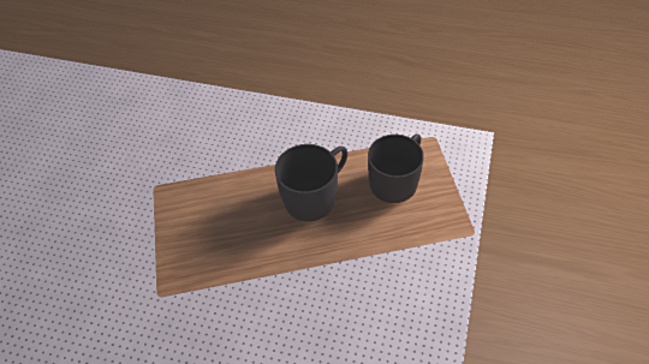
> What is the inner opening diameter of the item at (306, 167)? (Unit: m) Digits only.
0.09
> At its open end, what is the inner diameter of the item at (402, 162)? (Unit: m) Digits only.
0.08
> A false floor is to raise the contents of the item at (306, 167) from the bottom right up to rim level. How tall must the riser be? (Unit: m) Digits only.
0.08
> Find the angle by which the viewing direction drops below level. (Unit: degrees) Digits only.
53
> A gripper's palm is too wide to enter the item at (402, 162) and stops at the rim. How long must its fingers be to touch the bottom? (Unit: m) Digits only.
0.07
